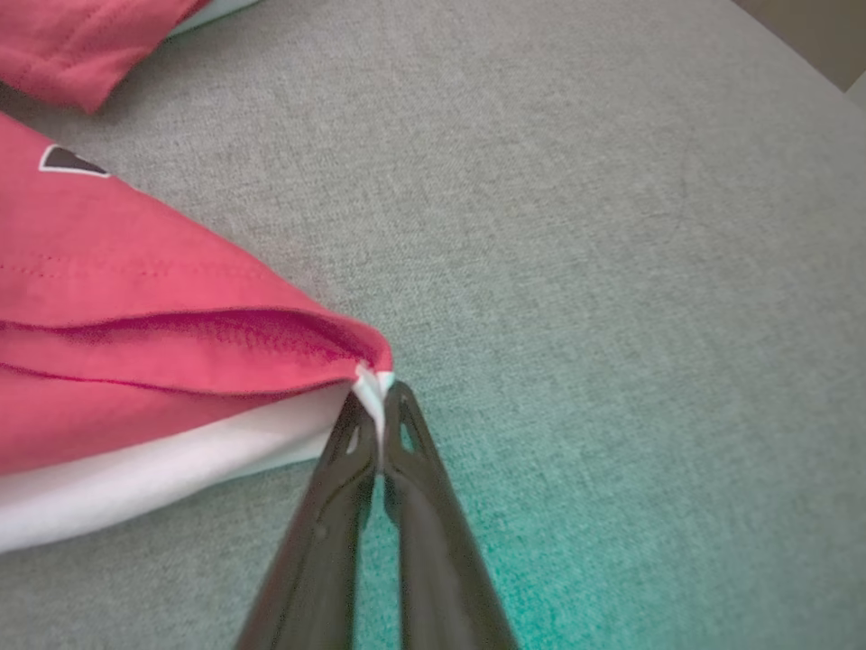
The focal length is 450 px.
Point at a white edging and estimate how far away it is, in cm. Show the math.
Location: (68, 506)
Endpoints: (64, 463), (83, 533)
Span in pixels = √((83 − 64)² + (533 − 463)²) = 73 px
Actual span ≈ 1.5 cm
Distance from the camera = focal length × actual span / span in pixels = 450 × 1.5 / 73 = 9.2 cm
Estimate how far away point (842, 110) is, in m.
0.180
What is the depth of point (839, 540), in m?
0.107
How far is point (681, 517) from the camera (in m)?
0.105
